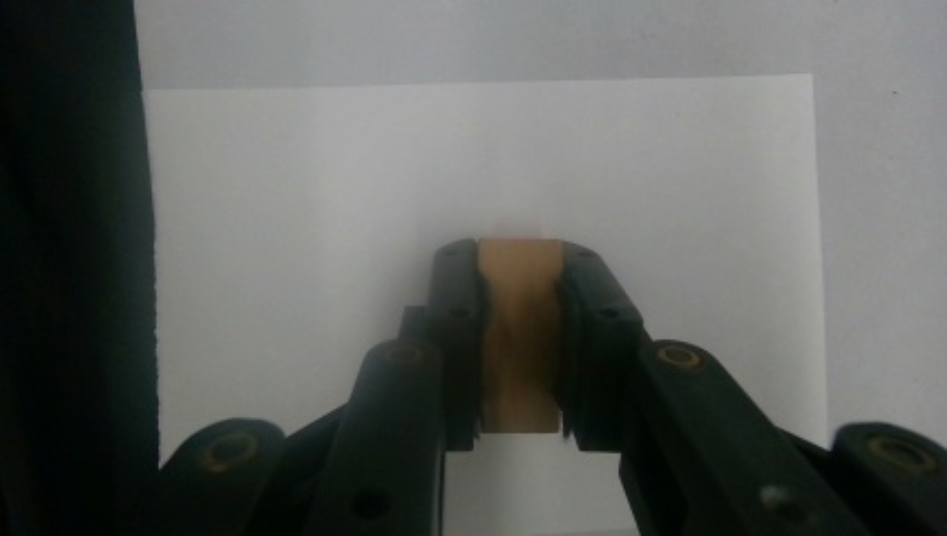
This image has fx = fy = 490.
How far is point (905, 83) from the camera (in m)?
0.113
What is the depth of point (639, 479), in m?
0.072
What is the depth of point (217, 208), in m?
0.107
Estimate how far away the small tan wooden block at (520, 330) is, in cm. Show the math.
Actual size ≈ 3.6 cm
Edges: (520, 240), (520, 432)
Size in pixels = 432 − 240 = 192 px
Distance = focal length × actual size / size in pixels = 490 × 3.6 / 192 = 9.2 cm
